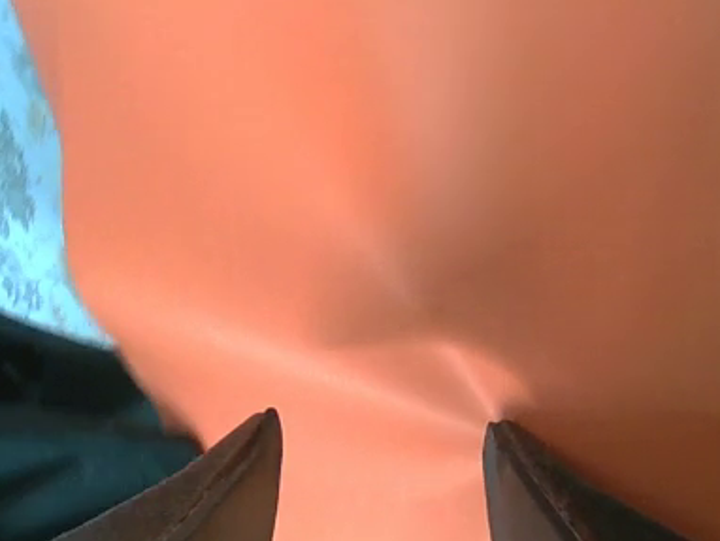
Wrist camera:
If you measured from the camera, would the paper @ 536,134 or point 189,134 be closer? The paper @ 536,134
If I'm looking through this camera, how far away is point 690,196? Approx. 0.108 metres
When you look at this picture and think about how far things are from the camera, which would you say is nearer, point 157,42 or point 130,504? Point 130,504
Please tell me the depth of point 664,53 as seen from the camera. Approx. 0.105 metres
I'm checking: point 602,344 further than 0.2 metres from the camera? Return a boolean. False
distance the paper @ 536,134 and point 690,196 Approx. 0.026 metres
From the camera's point of view, is point 204,398 more than 0.14 metres away? Return a boolean. True
Point 157,42 and point 664,53: distance? Approx. 0.110 metres
